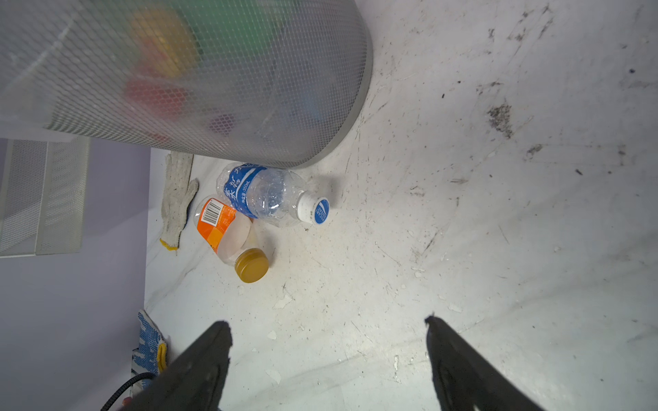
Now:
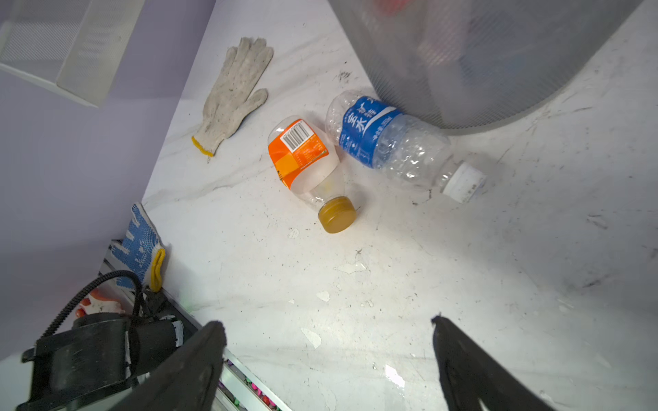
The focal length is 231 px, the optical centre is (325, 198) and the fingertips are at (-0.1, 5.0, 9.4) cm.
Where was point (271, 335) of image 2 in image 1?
[248, 386]
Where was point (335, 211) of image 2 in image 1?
[244, 263]
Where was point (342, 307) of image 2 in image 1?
[286, 339]
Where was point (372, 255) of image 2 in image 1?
[292, 285]
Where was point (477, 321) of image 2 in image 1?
[370, 311]
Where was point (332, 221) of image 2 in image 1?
[244, 271]
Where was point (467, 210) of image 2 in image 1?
[338, 220]
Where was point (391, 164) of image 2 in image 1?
[262, 213]
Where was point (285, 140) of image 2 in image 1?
[205, 219]
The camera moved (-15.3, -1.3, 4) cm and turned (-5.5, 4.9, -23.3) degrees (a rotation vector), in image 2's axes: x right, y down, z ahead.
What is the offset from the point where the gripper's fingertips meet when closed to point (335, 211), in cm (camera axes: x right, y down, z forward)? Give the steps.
Match in image 1: (244, 263)
Lens distortion: small
Without the rotation = (244, 263) rotated by (5.5, -4.9, 23.3) degrees = (208, 200)
Parallax in x = 208 - 335 = -127 px
Pixels from centre = 208 - 325 = -117 px
Depth = (focal length · move right - pixels from centre · move ahead) / parallax = (231 · (-15.3) - (-117) · 4) / (-127) = (-3534.3 - (-468)) / (-127) = -3066.3 / (-127) = 24.1 cm
Right of the camera ≈ 1.1 cm
Down from the camera ≈ 1.2 cm
Offset = (right, down, depth) - fingertips = (1.1, 1.2, 24.1) - (-0.1, 5.0, 9.4) = (1.2, -3.8, 14.7) cm
Would closing now pinch that exact spot? no
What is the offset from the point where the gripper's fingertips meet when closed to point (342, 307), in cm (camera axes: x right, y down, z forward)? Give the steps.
Match in image 1: (286, 339)
Lens distortion: small
Without the rotation = (286, 339) rotated by (5.5, -4.9, 23.3) degrees = (221, 284)
Parallax in x = 221 - 342 = -121 px
Pixels from centre = 221 - 325 = -104 px
Depth = (focal length · move right - pixels from centre · move ahead) / parallax = (231 · (-15.3) - (-104) · 4) / (-121) = (-3534.3 - (-416)) / (-121) = -3118.3 / (-121) = 25.8 cm
Right of the camera ≈ 2.0 cm
Down from the camera ≈ 11.3 cm
Offset = (right, down, depth) - fingertips = (2.0, 11.3, 25.8) - (-0.1, 5.0, 9.4) = (2.1, 6.3, 16.4) cm
Would closing now pinch that exact spot? no
